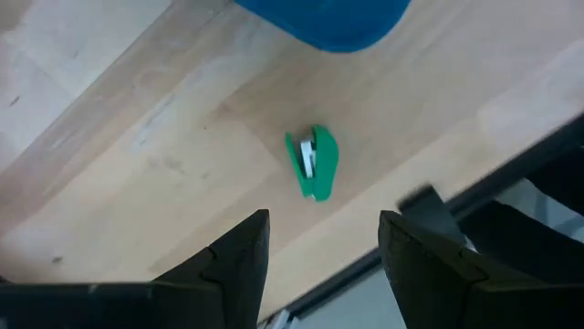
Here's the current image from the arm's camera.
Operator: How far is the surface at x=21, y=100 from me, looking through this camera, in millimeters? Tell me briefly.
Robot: From where the picture was taken, the surface at x=21, y=100 is about 150 millimeters away.
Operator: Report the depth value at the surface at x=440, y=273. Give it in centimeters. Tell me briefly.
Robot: From where the picture was taken, the surface at x=440, y=273 is about 6.8 centimeters away.
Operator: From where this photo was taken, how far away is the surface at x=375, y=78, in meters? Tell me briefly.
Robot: Looking through the camera, the surface at x=375, y=78 is about 0.155 meters away.
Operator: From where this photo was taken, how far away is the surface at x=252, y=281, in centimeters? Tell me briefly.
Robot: From the lens, the surface at x=252, y=281 is about 8.0 centimeters away.
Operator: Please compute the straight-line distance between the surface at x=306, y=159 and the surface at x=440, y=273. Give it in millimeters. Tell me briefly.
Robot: The estimated distance from the surface at x=440, y=273 to the surface at x=306, y=159 is 105 millimeters.
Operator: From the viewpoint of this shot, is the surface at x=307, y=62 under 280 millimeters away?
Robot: yes
